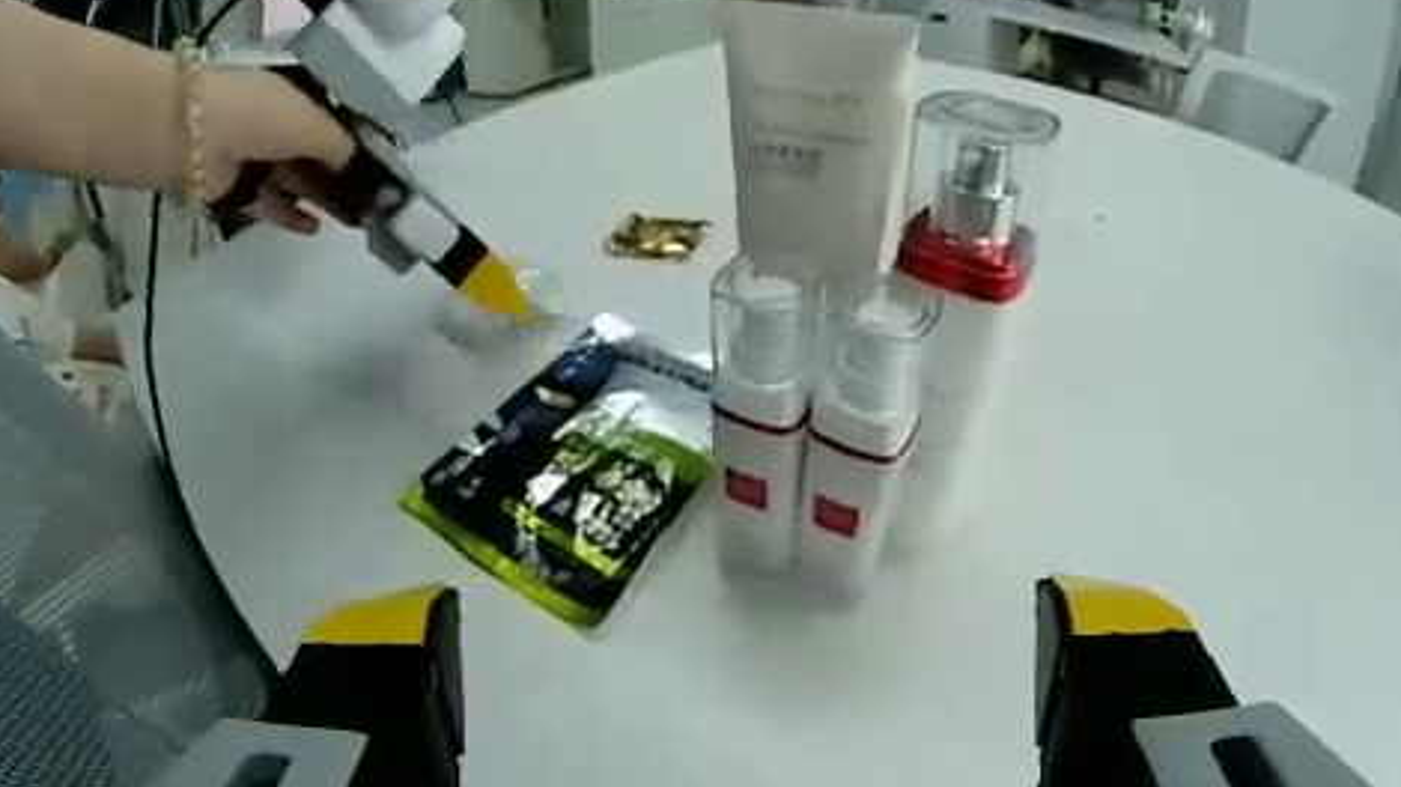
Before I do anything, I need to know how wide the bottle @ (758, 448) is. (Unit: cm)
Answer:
I'd say 2.8 centimetres.
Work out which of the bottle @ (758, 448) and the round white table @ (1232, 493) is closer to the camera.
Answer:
I'd say the bottle.
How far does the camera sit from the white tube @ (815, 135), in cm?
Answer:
Depth: 18.2 centimetres.
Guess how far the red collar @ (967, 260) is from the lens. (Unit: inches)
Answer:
Approximately 6.5 inches.
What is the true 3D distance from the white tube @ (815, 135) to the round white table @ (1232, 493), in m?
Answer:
About 0.274 metres apart.
